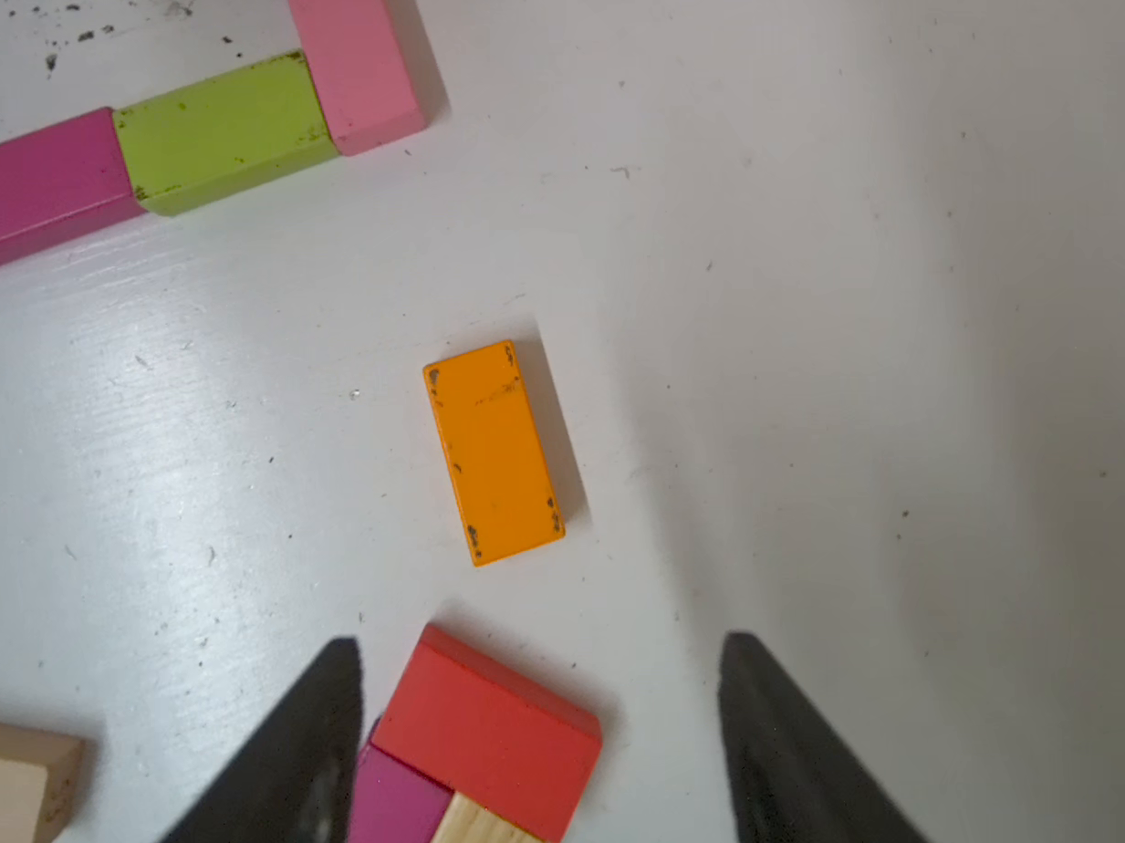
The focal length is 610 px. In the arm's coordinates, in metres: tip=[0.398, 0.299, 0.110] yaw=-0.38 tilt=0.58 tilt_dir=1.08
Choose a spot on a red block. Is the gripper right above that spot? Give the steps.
Red block: pixel (488, 730)
Going straight down, the gripper lands at: (509, 551)
Offset right in the image ≈ -0.005 m
Offset up in the image ≈ -0.047 m
Image right, in the arm's axes = (cos(yaw), sin(yaw)) = (cos(-0.38), sin(-0.38)) = (0.929, -0.371)
Image up, in the arm's axes = (-sin(yaw), cos(yaw)) = (0.371, 0.929)
Move = offset right × image right + offset up × image up = -0.005 × (0.929, -0.371) + (-0.047) × (0.371, 0.929) = (-0.022, -0.042) m
New position = tip + move = (0.398, 0.299) + (-0.022, -0.042) = (0.376, 0.257) m
Length of the move = √((-0.022)² + (-0.042)²) = 0.047 m
Lined up (within 0.02 m)? 0.047 ≥ 0.02, so no
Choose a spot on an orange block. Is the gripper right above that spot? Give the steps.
Orange block: pixel (493, 452)
Going straight down, the gripper lands at: (509, 551)
Offset right in the image ≈ -0.004 m
Offset up in the image ≈ 0.027 m
Image right, in the arm's axes = (cos(yaw), sin(yaw)) = (cos(-0.38), sin(-0.38)) = (0.929, -0.371)
Image up, in the arm's axes = (-sin(yaw), cos(yaw)) = (0.371, 0.929)
Move = offset right × image right + offset up × image up = -0.004 × (0.929, -0.371) + 0.027 × (0.371, 0.929) = (0.006, 0.027) m
New position = tip + move = (0.398, 0.299) + (0.006, 0.027) = (0.404, 0.326) m
Length of the move = √(0.006² + 0.027²) = 0.028 m
Lined up (within 0.02 m)? 0.028 ≥ 0.02, so no
